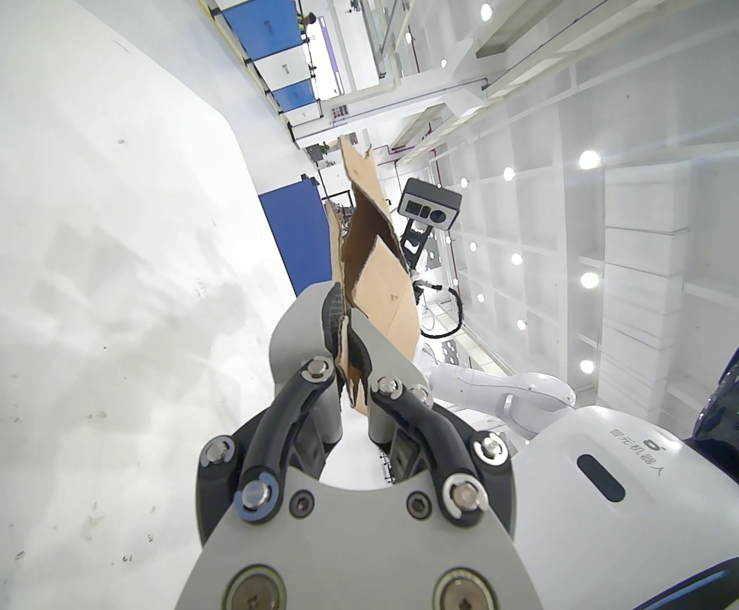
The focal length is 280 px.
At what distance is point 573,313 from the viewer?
4.964 metres

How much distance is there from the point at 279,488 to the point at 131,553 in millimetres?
198

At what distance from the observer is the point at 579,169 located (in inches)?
163.94

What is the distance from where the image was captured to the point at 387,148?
7814 mm

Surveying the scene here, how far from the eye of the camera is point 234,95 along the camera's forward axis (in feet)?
10.042

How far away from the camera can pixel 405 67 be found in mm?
6317

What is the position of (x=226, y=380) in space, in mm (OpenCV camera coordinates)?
(-162, 83, 332)

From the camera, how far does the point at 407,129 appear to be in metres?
7.452

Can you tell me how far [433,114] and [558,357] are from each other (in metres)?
6.552

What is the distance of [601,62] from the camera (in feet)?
10.893

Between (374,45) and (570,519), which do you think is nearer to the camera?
(570,519)

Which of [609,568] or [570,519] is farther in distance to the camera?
[570,519]

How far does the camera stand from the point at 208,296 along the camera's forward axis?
34.6 cm

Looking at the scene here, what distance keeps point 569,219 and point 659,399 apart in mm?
3132

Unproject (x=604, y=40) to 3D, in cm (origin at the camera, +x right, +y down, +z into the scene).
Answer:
(318.9, -354.6, 310.6)

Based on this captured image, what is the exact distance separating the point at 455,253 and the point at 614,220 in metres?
4.622

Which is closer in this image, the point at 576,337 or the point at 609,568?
the point at 609,568
